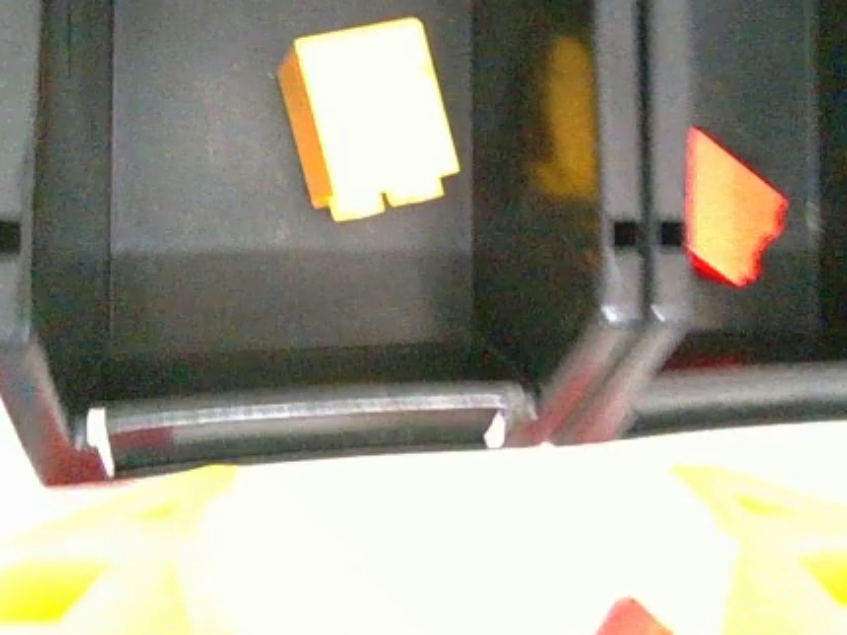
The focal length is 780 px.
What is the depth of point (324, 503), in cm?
21.5
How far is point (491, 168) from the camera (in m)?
0.212
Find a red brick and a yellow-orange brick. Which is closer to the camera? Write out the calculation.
Red brick: at (735, 206), depth: about 23.4 cm
Yellow-orange brick: at (375, 117), depth: about 18.6 cm
Depths: 18.6 < 23.4
Answer: yellow-orange brick
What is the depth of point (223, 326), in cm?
20.6
